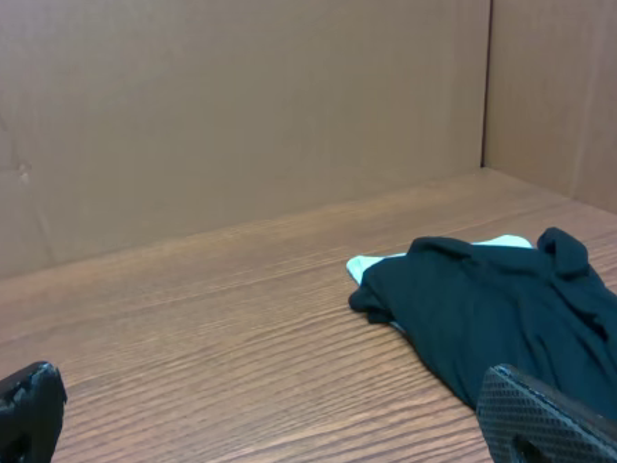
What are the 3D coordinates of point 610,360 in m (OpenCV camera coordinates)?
(0.187, 0.080, 0.295)

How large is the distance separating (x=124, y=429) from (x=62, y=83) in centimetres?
39.5

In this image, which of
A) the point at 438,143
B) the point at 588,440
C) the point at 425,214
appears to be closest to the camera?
the point at 588,440

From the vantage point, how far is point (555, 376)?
0.29m

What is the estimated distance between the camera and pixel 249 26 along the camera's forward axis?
1.807 ft

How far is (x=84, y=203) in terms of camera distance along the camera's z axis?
22.01 inches

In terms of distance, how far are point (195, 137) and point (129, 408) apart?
0.35m

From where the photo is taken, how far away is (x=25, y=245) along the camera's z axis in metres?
0.55

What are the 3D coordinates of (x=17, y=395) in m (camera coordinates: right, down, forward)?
(-0.051, 0.029, 0.075)

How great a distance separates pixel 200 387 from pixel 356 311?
16.1cm

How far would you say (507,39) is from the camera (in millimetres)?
666

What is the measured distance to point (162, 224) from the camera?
0.61 meters

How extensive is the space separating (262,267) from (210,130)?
20.0 cm

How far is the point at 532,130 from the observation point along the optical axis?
661 mm

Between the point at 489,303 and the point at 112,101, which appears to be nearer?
the point at 489,303

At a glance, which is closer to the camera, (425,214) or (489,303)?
(489,303)

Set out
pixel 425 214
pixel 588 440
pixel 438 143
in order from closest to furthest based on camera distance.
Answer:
pixel 588 440 → pixel 425 214 → pixel 438 143

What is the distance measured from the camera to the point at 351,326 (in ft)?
1.36

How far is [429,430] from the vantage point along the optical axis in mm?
309

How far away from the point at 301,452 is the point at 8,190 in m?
0.47

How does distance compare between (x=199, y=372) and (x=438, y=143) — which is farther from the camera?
(x=438, y=143)

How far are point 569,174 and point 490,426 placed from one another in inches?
24.45

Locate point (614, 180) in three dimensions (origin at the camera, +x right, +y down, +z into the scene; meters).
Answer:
(0.366, -0.062, 0.564)
